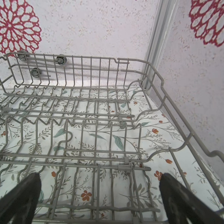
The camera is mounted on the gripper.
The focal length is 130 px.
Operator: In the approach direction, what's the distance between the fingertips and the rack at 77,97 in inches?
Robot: 11.9 inches ahead.
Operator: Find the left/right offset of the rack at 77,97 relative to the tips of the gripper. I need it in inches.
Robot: 2.6 inches to the left, more or less.
